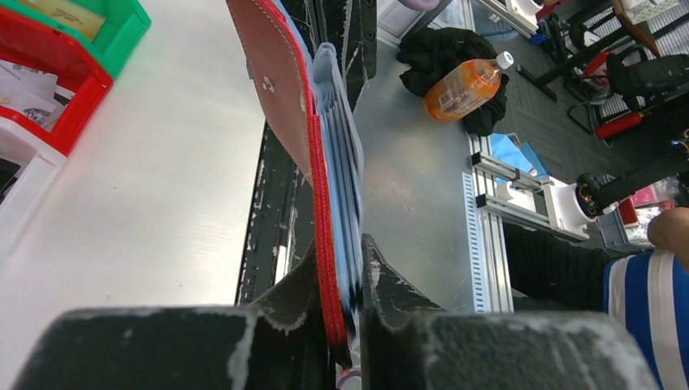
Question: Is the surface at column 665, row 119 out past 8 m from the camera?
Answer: No.

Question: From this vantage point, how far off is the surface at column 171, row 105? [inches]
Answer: I'd say 20.1 in.

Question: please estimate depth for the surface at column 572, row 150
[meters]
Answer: It's 3.247 m away.

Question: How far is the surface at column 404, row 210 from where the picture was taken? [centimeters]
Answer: That's 68.5 cm.

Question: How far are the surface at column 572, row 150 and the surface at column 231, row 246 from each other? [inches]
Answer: Best guess: 141.2 in.

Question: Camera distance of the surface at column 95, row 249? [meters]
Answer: About 0.406 m.

